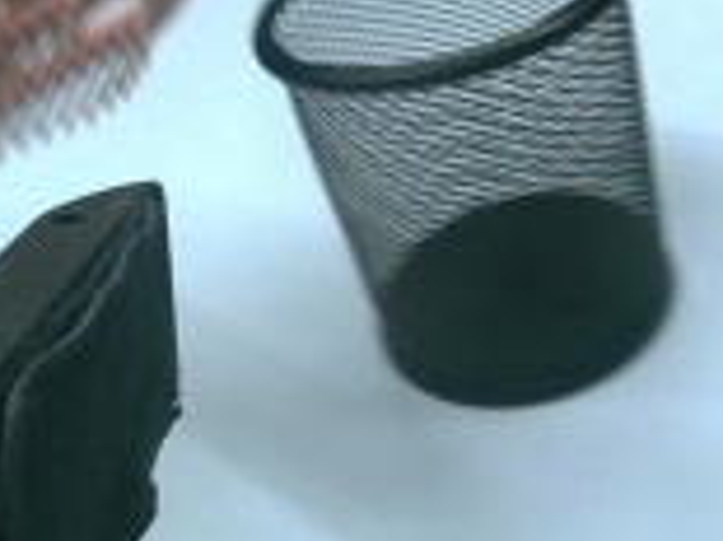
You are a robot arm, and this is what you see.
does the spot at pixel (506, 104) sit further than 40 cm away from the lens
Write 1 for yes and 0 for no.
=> 0
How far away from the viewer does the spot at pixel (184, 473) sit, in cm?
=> Around 26.6 cm.
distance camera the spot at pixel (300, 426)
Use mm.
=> Depth: 266 mm.
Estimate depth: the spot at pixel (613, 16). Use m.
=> Close to 0.202 m.
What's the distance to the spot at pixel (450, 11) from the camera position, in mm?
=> About 259 mm.
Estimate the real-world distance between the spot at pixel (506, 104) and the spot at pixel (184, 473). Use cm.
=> It comes to 13.0 cm.
